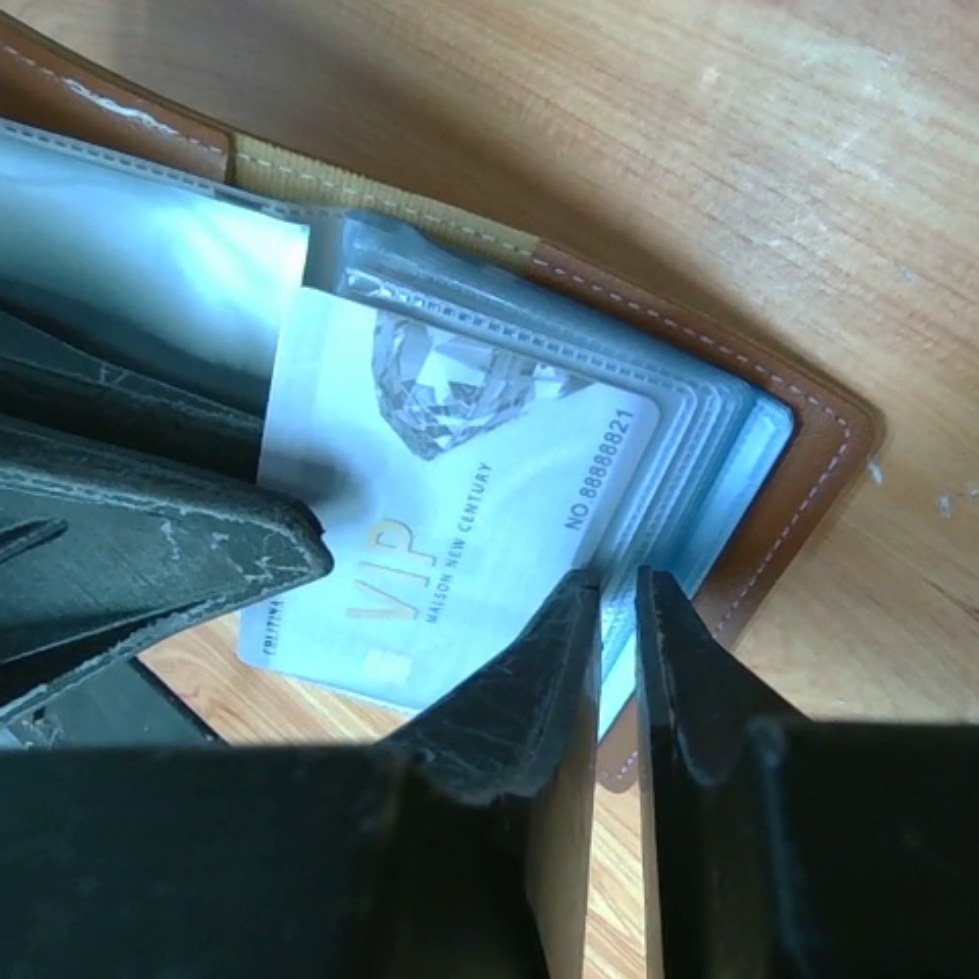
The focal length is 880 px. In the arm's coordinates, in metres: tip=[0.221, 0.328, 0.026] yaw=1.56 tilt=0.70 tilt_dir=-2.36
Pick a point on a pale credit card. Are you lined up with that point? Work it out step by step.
Pale credit card: pixel (455, 531)
Going straight down, the gripper lands at: (629, 553)
Error right in the image ≈ -0.013 m
Error up in the image ≈ 0.014 m
Image right, in the arm's axes = (cos(yaw), sin(yaw)) = (cos(1.56), sin(1.56)) = (0.011, 1.000)
Image up, in the arm's axes = (-sin(yaw), cos(yaw)) = (-1.000, 0.011)
Move = error right × image right + error up × image up = -0.013 × (0.011, 1.000) + 0.014 × (-1.000, 0.011) = (-0.014, -0.013) m
New position = tip + move = (0.221, 0.328) + (-0.014, -0.013) = (0.207, 0.315) m
Distance to move = √((-0.014)² + (-0.013)²) = 0.019 m
Lined up (within 0.02 m)? 0.019 < 0.02, so yes
